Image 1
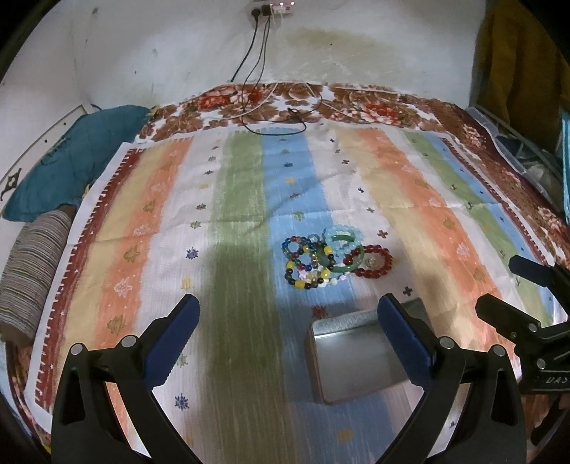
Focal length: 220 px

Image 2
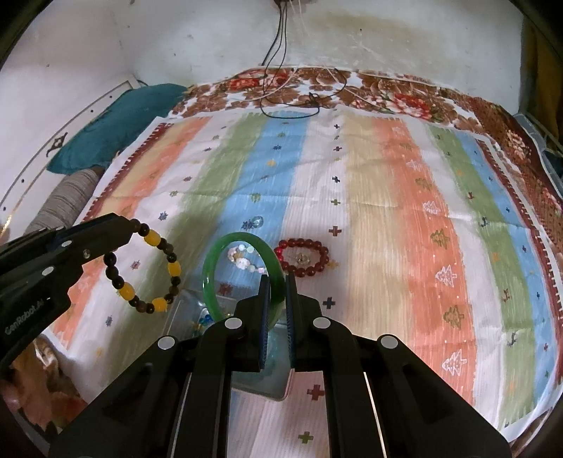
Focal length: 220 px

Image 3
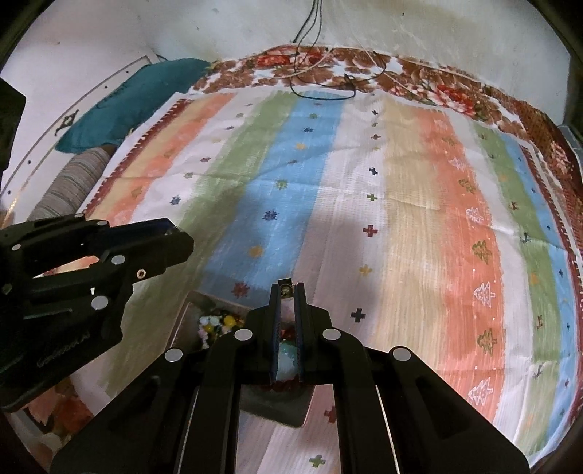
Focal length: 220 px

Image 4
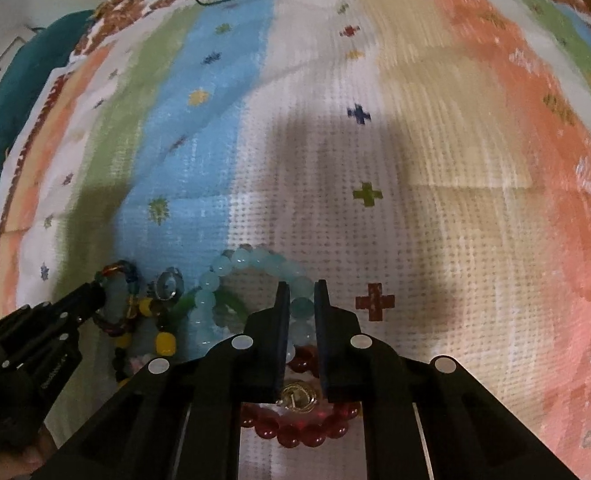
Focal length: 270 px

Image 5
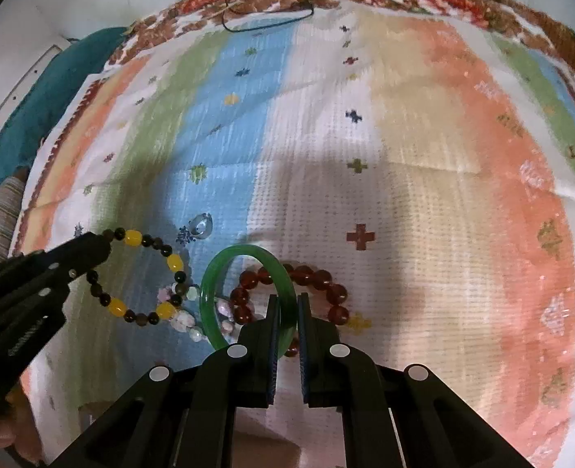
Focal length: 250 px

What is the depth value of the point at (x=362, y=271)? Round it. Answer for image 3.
approx. 10 inches

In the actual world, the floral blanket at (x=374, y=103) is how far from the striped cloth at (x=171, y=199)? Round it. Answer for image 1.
approx. 33 inches

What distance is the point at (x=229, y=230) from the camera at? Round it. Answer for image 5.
approx. 8 inches

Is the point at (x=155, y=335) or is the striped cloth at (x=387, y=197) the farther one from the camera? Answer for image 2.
the striped cloth at (x=387, y=197)

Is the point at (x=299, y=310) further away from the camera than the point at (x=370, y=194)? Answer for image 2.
no

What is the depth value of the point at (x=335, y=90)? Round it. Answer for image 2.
approx. 26 inches

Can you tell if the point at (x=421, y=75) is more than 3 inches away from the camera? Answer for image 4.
yes

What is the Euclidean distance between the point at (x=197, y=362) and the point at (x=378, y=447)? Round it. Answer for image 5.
approx. 6 inches

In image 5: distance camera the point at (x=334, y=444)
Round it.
approx. 5 inches

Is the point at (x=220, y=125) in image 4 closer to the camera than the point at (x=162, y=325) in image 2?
yes

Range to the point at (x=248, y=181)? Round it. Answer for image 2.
approx. 17 inches

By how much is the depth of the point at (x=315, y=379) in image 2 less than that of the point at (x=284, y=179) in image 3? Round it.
6 inches

